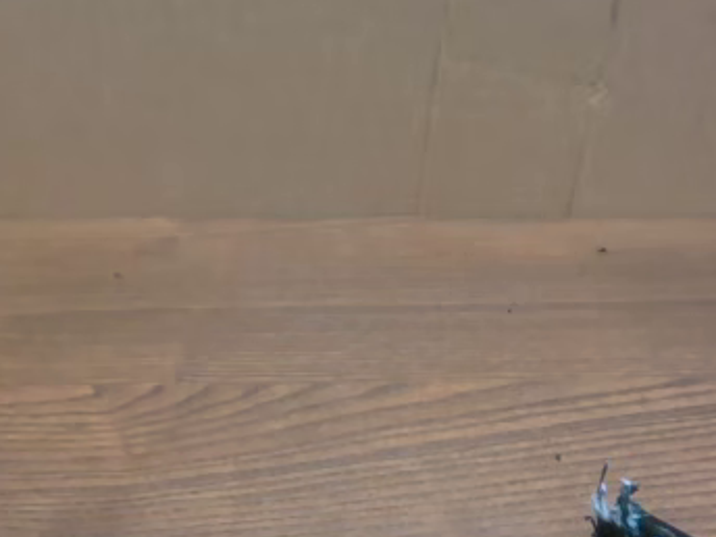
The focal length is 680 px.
Based on this photo, what's the distance between pixel x=96, y=456 and the cardboard wall at x=275, y=63?
A: 36.1 cm B: 22.2 cm C: 8.4 cm D: 13.6 cm
=> A
What's nearer the camera in this picture, pixel x=521, y=238 or pixel x=600, y=408?
A: pixel x=521, y=238 B: pixel x=600, y=408
=> B
Estimate depth: pixel x=225, y=263.
A: 102.5 cm B: 380.4 cm C: 197.5 cm D: 53.2 cm
=> D
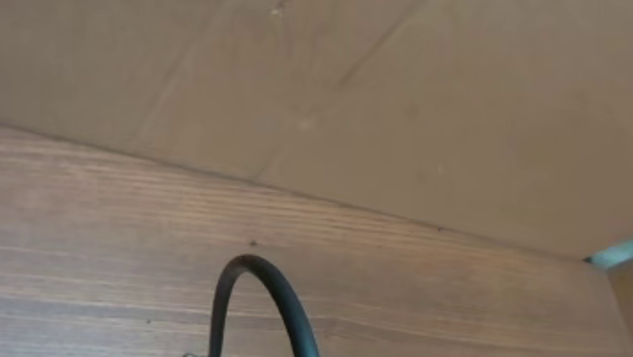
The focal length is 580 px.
Based on this photo, what's the distance between the brown cardboard wall at x=468, y=50 and pixel x=300, y=286?
A: 65.1 cm B: 6.1 cm C: 29.6 cm D: 13.5 cm
=> C
What's nearer the camera in this picture, the brown cardboard wall at x=468, y=50 or pixel x=408, y=217?
A: pixel x=408, y=217 B: the brown cardboard wall at x=468, y=50
=> B
Estimate depth: pixel x=229, y=201.
A: 14.5 cm B: 30.3 cm C: 63.2 cm
=> C
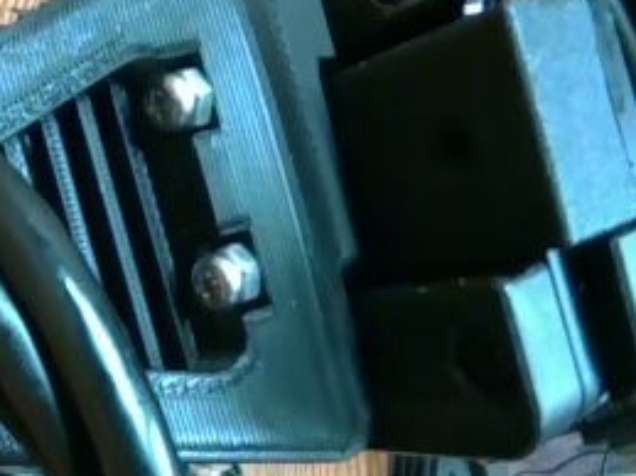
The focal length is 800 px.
Based on this photo, what's the distance between pixel x=438, y=442 and pixel x=141, y=307?
A: 3.7 cm B: 1.0 cm C: 7.3 cm D: 1.9 cm
=> A
Estimate depth: pixel x=141, y=307.
A: 3.0 cm B: 9.2 cm C: 5.2 cm D: 16.2 cm
=> B
